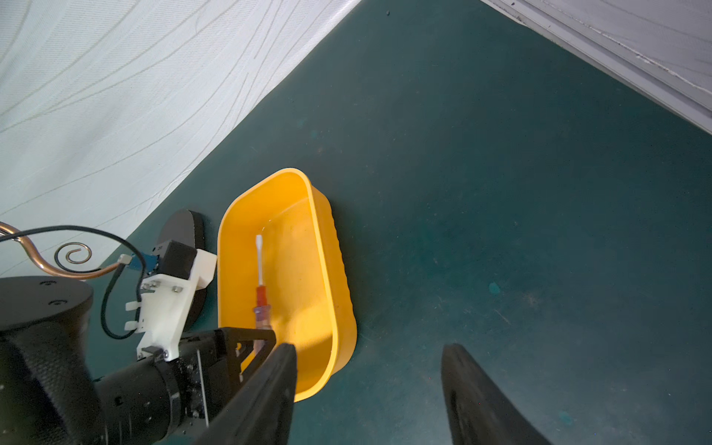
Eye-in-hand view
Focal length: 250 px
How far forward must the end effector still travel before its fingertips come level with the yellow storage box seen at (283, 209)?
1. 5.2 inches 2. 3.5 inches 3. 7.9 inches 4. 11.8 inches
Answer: 4. 11.8 inches
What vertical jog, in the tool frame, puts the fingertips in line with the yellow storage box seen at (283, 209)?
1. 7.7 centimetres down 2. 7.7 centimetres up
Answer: 1. 7.7 centimetres down
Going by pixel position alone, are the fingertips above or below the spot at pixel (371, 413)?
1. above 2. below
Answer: 1. above
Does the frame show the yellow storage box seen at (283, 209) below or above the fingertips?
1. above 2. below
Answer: 1. above
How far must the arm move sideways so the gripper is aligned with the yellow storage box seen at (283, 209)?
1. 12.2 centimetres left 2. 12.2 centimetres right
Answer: 1. 12.2 centimetres left
